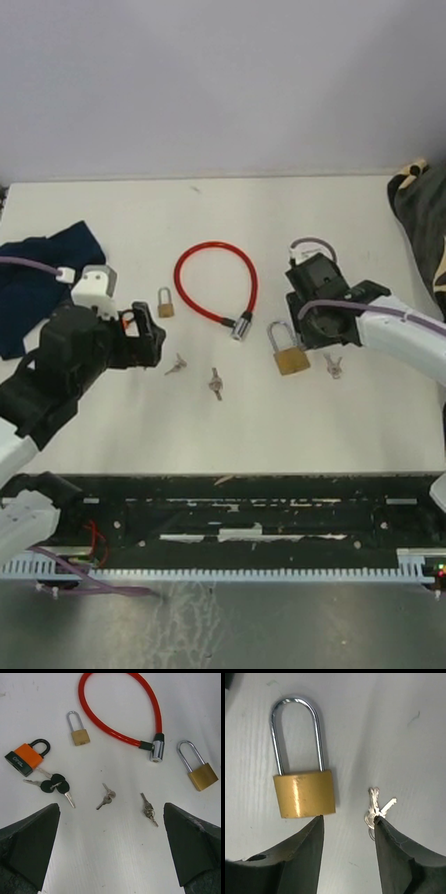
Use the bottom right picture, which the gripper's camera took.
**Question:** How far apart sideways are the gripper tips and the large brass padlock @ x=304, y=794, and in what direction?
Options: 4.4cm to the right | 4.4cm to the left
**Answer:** 4.4cm to the left

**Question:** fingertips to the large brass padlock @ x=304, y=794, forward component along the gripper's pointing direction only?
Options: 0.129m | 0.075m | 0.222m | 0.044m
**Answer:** 0.044m

